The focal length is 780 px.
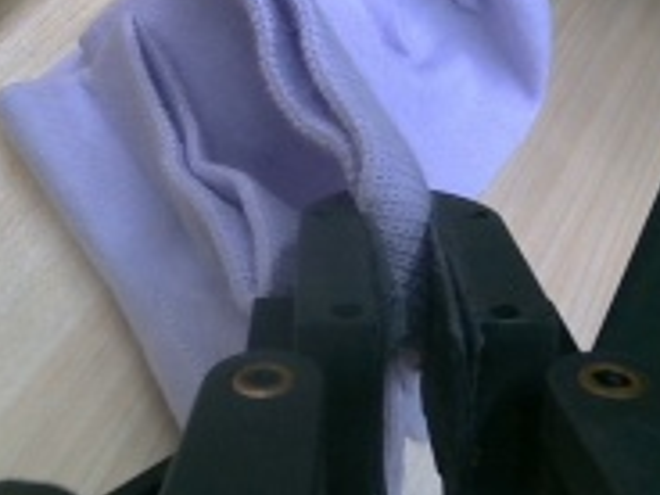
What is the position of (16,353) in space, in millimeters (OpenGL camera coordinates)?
(-56, -19, -140)

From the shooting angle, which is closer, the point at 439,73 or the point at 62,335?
the point at 62,335

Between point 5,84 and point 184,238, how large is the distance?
0.050 meters

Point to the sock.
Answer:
(313, 80)

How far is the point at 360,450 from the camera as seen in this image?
7.8 centimetres

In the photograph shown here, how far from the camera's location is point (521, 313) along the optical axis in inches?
3.03

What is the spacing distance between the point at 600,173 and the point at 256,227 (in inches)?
5.46

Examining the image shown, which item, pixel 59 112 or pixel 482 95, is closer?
pixel 59 112

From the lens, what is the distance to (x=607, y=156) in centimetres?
22.5

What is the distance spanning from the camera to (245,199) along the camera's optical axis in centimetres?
11.8

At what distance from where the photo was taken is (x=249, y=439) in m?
0.063

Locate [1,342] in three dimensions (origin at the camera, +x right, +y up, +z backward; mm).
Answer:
(-59, -17, -139)

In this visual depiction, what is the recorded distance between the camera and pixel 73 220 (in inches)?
5.50

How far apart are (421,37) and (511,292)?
9.6 centimetres

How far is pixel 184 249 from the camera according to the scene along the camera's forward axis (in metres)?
0.131

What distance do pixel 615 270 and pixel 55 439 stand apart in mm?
152

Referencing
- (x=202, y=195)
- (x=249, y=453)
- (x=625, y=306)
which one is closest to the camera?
(x=249, y=453)

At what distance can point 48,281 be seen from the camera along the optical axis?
0.473 feet
